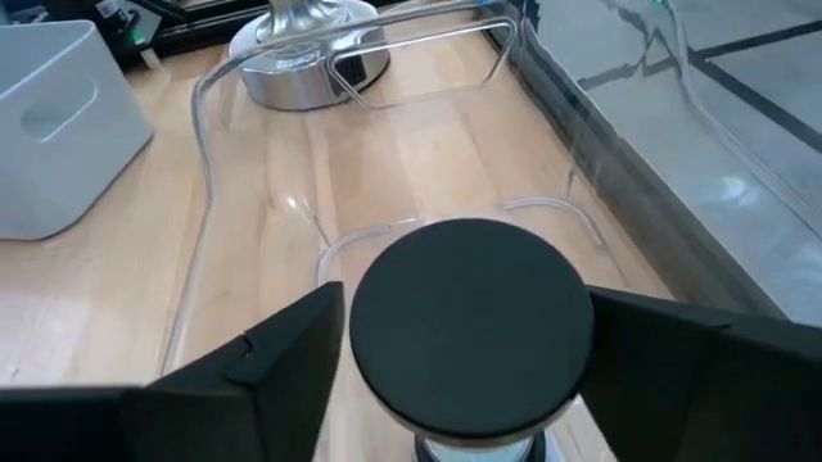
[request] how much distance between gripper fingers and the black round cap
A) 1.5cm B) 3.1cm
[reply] B) 3.1cm
